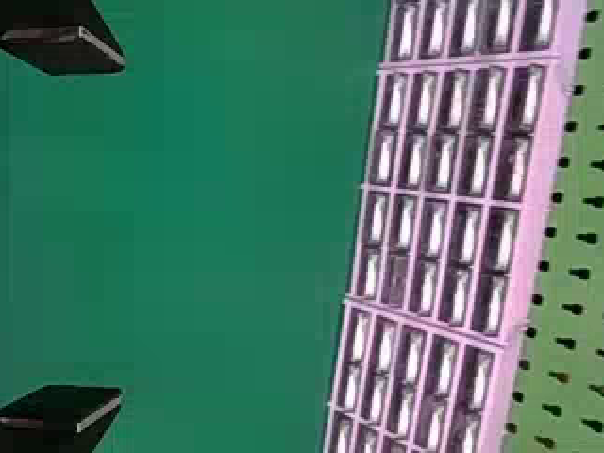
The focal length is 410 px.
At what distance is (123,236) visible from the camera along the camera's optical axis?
1.131 feet

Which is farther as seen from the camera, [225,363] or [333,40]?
[333,40]

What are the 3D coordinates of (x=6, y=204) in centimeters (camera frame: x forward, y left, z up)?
(28.3, 19.8, 1.4)

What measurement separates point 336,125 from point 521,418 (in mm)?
503

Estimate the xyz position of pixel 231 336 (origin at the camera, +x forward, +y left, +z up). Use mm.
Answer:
(451, 77, -121)

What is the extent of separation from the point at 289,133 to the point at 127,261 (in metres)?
0.221

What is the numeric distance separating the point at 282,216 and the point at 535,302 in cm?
39.9

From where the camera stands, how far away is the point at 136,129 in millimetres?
338

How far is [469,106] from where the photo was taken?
0.485m

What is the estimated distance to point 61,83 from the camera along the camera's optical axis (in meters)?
0.295

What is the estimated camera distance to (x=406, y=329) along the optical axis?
539 millimetres

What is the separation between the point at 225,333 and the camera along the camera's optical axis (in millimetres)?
444

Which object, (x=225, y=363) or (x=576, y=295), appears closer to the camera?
(x=225, y=363)

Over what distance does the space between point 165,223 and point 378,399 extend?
37.9 cm

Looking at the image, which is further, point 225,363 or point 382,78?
point 382,78

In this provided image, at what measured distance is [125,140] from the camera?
0.333 m

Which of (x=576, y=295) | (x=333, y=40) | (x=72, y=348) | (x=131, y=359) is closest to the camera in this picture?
(x=72, y=348)

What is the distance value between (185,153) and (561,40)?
0.439 metres

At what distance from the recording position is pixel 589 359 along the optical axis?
52.6 cm

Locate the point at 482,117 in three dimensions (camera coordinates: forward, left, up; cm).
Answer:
(47.0, -21.3, 12.8)

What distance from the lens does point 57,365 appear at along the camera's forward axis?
32.2cm

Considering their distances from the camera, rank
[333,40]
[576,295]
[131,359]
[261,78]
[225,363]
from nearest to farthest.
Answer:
[131,359]
[261,78]
[225,363]
[333,40]
[576,295]

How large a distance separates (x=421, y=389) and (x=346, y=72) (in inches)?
16.44
